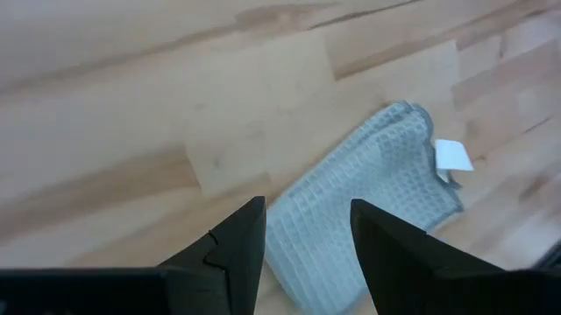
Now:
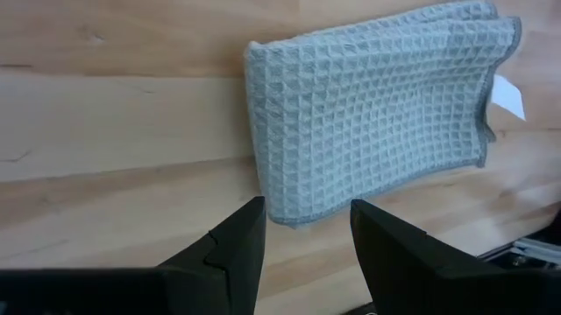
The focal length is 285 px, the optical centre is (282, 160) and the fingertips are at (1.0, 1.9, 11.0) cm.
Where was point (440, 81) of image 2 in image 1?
[393, 168]
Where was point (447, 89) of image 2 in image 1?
[402, 169]
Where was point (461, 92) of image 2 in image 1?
[413, 167]
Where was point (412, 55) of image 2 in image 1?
[358, 175]
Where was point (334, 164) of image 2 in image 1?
[339, 269]
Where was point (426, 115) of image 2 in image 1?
[396, 194]
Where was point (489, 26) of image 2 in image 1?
[404, 126]
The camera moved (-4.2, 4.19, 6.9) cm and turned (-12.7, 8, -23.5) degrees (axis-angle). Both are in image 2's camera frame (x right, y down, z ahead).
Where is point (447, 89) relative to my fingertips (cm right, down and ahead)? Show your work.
In image 1: (402, 169)
Lens distortion: small
Corrected for the turn = (402, 169) rotated by (12.7, -8, 23.5) degrees = (358, 145)
Disparity in x = 358 − 447 = -89 px
Pixels from centre = 358 − 282 = 76 px
Depth = (focal length × move right − pixels from centre × move ahead) ÷ disparity = (285 × (-4.2) − 76 × 6.9) ÷ (-89) = (-1197 − 524.4) ÷ (-89) = -1721.4 ÷ (-89) = 19.3 cm
Right of the camera = (x − centre x) × depth ÷ focal length = (447 − 282) × 19.3 ÷ 285 = 11.2 cm
Down from the camera = (y − centre y) × depth ÷ focal length = (89 − 160) × 19.3 ÷ 285 = -4.8 cm
From the fingertips = (right, down, depth) − fingertips = (11.2, -4.8, 19.3) − (1.0, 1.9, 11.0) = (10.2, -6.7, 8.3) cm
Is that point where the fingertips would close? no
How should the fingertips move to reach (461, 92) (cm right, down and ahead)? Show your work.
In image 1: (413, 167)
Lens distortion: small
Corrected for the turn = (413, 167) rotated by (12.7, -8, 23.5) degrees = (368, 148)
Disparity in x = 368 − 461 = -93 px
Pixels from centre = 368 − 282 = 86 px
Depth = (focal length × move right − pixels from centre × move ahead) ÷ disparity = (285 × (-4.2) − 86 × 6.9) ÷ (-93) = (-1197 − 593.4) ÷ (-93) = -1790.4 ÷ (-93) = 19.3 cm
Right of the camera = (x − centre x) × depth ÷ focal length = (461 − 282) × 19.3 ÷ 285 = 12.1 cm
Down from the camera = (y − centre y) × depth ÷ focal length = (92 − 160) × 19.3 ÷ 285 = -4.6 cm
From the fingertips = (right, down, depth) − fingertips = (12.1, -4.6, 19.3) − (1.0, 1.9, 11.0) = (11.1, -6.5, 8.3) cm
Is that point where the fingertips would close? no
